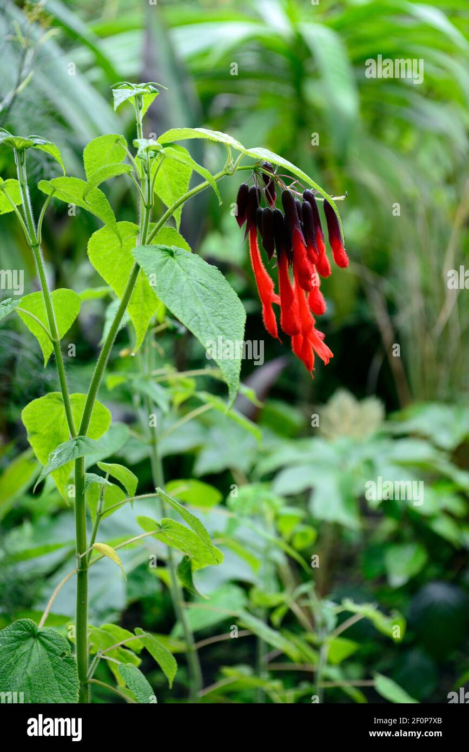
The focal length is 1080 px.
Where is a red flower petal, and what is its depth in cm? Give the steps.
Pixel: (263, 285)
Edge pixels: (251, 227), (275, 338)
Size in pixels = sqrt((275 - 251)^2 + (338 - 227)^2) = 114 px
Real size ≈ 6.6 cm
Depth = focal length * real size / size in pixels = 1080 * 6.6 / 114 = 62.5 cm
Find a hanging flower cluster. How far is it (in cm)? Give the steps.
Pixel: (290, 255)
Edge pixels: (269, 163), (312, 369)
Size in pixels = sqrt((312 - 269)^2 + (369 - 163)^2) = 210 px
Real size ≈ 12.0 cm
Depth = focal length * real size / size in pixels = 1080 * 12.0 / 210 = 61.7 cm
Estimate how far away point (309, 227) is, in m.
0.61
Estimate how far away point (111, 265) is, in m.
0.63
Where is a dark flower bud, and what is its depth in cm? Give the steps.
Pixel: (335, 236)
Edge pixels: (324, 199), (343, 266)
Size in pixels = sqrt((343 - 324)^2 + (266 - 199)^2) = 70 px
Real size ≈ 4.0 cm
Depth = focal length * real size / size in pixels = 1080 * 4.0 / 70 = 61.7 cm
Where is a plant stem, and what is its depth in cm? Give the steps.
Pixel: (78, 463)
Edge pixels: (87, 698), (137, 107)
Size in pixels = sqrt((137 - 87)^2 + (698 - 107)^2) = 593 px
Real size ≈ 34.4 cm
Depth = focal length * real size / size in pixels = 1080 * 34.4 / 593 = 62.7 cm
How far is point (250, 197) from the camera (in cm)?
62.1
